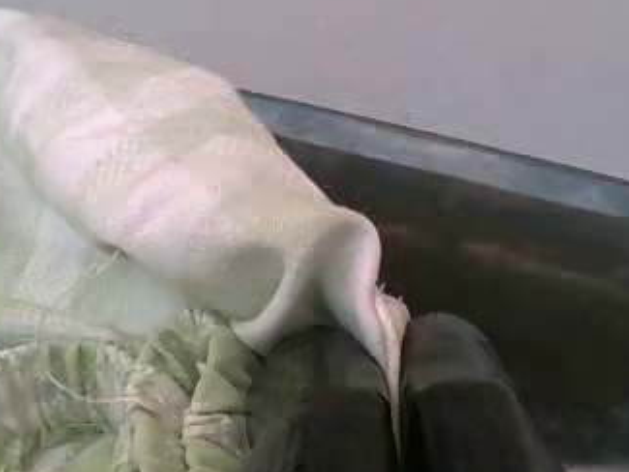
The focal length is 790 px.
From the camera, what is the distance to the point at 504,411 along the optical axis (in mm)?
67

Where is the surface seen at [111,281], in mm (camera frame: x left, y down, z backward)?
(28, 6, -110)

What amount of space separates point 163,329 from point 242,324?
1.5cm

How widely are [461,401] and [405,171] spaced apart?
23.9 cm

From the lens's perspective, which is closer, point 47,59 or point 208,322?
point 208,322

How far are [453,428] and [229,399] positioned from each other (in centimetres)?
3.3

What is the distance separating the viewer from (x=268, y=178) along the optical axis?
95 millimetres

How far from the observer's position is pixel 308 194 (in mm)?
92

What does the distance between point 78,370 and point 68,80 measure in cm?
4.1

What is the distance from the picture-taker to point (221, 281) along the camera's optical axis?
0.091 m

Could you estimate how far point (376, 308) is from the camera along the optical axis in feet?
0.274

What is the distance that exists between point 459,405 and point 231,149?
0.155 ft

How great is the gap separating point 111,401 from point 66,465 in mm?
10

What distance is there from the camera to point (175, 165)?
3.88 inches

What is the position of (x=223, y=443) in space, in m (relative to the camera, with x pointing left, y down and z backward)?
(0.010, 0.024, -0.088)

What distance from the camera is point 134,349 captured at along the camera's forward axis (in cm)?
10.7

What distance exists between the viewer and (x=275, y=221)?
3.49 inches

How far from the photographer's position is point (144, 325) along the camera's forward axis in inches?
4.19

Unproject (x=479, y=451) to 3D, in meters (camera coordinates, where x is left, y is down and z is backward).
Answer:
(-0.013, 0.018, -0.063)

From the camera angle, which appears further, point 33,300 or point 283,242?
point 33,300

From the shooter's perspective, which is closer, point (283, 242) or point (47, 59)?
point (283, 242)
